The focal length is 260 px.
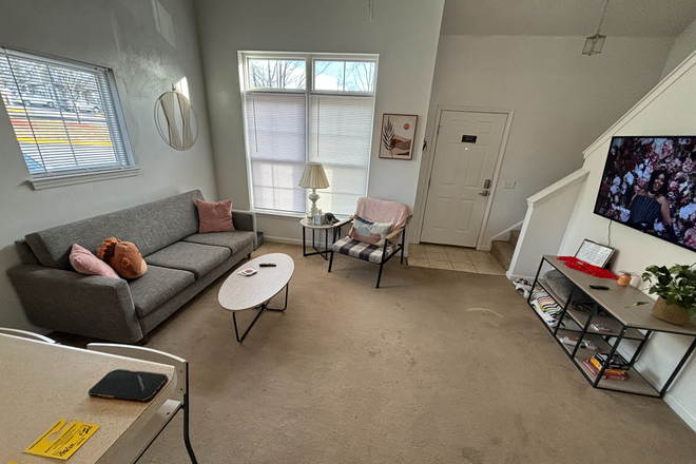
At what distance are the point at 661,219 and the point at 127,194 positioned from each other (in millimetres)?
4460

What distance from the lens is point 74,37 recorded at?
202 cm

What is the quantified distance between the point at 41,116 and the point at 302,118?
7.44ft

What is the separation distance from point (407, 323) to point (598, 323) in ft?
4.83

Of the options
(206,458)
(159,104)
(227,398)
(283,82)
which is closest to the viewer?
(206,458)

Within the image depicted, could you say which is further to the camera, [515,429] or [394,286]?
[394,286]

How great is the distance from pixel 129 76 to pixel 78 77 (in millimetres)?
403

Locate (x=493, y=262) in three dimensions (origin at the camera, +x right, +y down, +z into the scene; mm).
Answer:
(2027, 420, 3689)

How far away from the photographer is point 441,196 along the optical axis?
13.0 ft

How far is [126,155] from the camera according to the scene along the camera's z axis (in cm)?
256

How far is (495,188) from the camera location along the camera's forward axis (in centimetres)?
377

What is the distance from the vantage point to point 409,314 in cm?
250

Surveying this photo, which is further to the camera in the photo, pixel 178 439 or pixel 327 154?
pixel 327 154

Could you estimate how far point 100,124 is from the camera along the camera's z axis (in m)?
2.33

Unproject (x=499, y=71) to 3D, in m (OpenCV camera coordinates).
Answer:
(1.90, -2.01, 3.31)

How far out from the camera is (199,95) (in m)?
3.27

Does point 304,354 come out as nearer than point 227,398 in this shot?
No

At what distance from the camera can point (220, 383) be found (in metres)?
1.72

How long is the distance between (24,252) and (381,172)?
126 inches

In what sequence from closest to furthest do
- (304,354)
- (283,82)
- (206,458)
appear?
(206,458)
(304,354)
(283,82)

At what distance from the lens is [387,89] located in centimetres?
303

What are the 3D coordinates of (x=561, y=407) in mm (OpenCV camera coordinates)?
(1360, 1118, 1681)

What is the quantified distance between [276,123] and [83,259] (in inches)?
95.9
